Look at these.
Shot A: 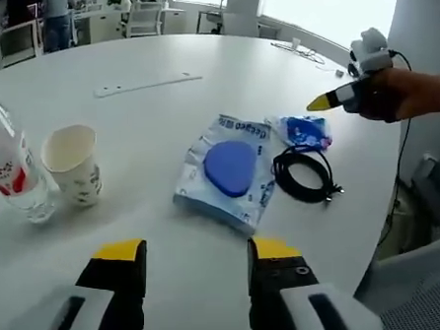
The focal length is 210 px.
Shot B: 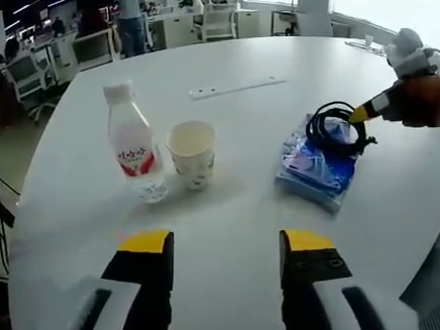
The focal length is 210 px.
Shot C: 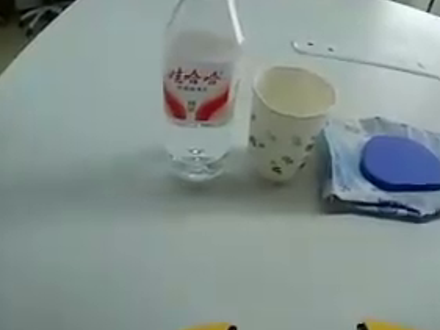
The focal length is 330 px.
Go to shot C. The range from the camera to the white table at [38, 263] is 20.9 centimetres.
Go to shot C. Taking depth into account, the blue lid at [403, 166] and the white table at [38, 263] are 33.2 centimetres apart.
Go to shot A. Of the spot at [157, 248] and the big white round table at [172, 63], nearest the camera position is the spot at [157, 248].
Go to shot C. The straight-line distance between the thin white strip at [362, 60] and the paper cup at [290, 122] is 35.4 centimetres.
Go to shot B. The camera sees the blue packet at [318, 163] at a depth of 28.9 centimetres.
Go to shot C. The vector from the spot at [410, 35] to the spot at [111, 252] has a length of 79.2 centimetres.
